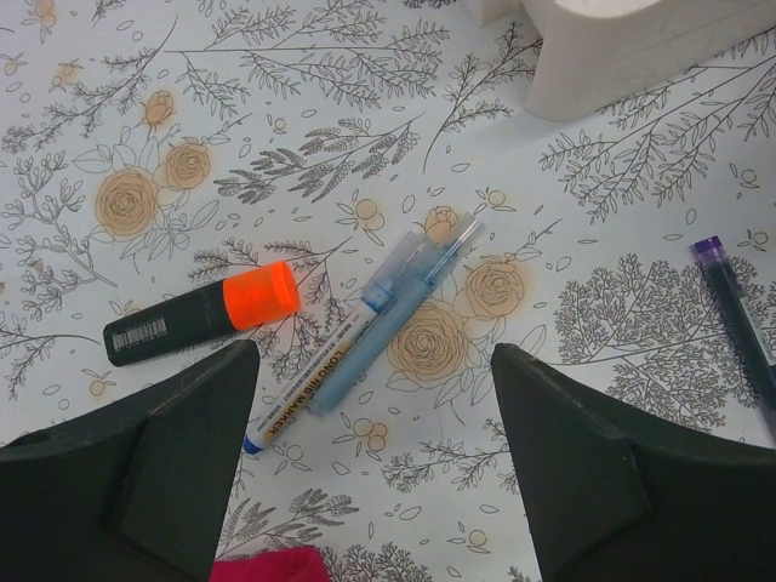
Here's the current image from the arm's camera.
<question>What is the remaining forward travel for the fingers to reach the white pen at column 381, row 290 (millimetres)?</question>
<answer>63 millimetres</answer>
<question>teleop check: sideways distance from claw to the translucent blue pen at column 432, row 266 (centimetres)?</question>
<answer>2.6 centimetres right</answer>
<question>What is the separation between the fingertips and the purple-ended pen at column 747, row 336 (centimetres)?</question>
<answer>16.4 centimetres</answer>
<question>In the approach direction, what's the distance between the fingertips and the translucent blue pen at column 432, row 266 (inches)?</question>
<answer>2.8 inches</answer>
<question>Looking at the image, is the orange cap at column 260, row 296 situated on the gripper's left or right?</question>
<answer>left</answer>
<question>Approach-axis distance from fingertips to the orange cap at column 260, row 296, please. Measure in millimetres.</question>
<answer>63 millimetres</answer>
